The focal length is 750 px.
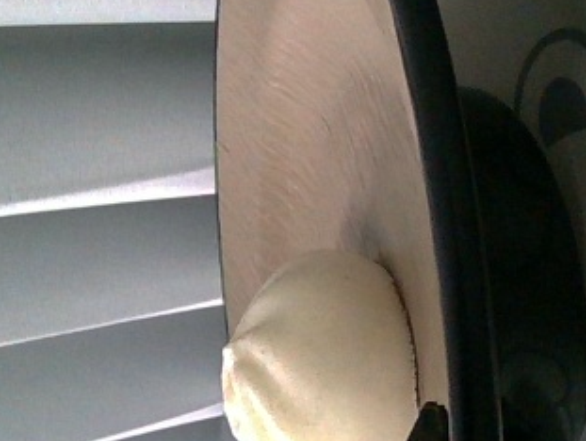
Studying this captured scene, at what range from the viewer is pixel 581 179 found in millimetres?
139

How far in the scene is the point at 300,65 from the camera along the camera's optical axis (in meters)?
0.205

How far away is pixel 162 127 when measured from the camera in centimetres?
39.9

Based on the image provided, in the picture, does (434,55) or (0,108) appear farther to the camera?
(0,108)

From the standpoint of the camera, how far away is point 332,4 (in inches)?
6.87

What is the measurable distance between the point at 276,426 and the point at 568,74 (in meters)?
0.091

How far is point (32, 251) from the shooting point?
46.3cm

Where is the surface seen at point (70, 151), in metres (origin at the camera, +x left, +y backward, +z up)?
(0.108, -0.388, 0.034)

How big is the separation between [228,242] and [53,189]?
0.474 feet

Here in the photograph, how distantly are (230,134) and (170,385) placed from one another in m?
0.397

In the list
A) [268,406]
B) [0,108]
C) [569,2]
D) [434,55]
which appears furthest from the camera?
[0,108]

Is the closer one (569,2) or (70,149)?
(569,2)

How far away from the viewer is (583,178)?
0.452ft

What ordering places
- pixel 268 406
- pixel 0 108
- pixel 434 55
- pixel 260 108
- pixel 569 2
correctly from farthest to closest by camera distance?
pixel 0 108, pixel 260 108, pixel 268 406, pixel 569 2, pixel 434 55

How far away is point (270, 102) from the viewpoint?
0.230 metres

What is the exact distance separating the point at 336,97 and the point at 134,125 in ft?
0.741

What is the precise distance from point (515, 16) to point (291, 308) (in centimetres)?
7.7

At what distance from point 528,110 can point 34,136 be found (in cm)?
28.9

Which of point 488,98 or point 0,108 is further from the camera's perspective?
point 0,108

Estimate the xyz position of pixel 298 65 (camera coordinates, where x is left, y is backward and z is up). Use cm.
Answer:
(-0.2, -20.6, 4.2)

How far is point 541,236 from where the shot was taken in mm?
139

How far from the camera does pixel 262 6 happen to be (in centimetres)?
21.0

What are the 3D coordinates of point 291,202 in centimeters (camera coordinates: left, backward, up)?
(0.0, -23.6, 0.5)
